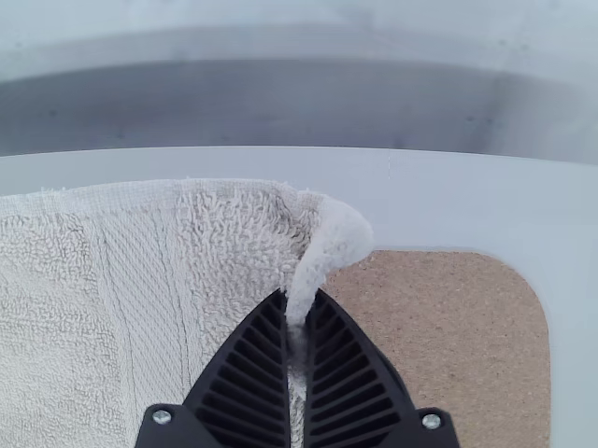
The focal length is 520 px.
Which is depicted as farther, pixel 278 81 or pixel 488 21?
pixel 278 81

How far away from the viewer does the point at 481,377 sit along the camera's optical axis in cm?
20.6

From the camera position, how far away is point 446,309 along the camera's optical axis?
21.8 centimetres

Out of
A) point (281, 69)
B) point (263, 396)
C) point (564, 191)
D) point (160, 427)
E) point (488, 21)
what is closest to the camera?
point (160, 427)

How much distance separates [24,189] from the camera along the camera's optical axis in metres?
0.246

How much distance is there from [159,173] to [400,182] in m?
0.119

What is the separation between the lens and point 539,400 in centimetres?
20.1

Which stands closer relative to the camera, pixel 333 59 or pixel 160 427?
pixel 160 427

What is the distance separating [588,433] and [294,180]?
0.195 meters

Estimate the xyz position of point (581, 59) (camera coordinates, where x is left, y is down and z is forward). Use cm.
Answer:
(-32.2, -20.7, 48.3)

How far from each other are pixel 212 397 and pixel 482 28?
0.475 meters

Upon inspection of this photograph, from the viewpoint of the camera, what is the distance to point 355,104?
1.863 ft

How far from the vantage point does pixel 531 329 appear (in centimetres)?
21.4

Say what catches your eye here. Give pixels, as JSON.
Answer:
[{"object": "towel", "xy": [56, 308]}]

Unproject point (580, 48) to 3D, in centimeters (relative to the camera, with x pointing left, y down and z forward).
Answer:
(-31.3, -21.4, 46.6)

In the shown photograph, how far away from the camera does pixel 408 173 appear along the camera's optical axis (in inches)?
9.73

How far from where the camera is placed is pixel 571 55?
0.480 metres
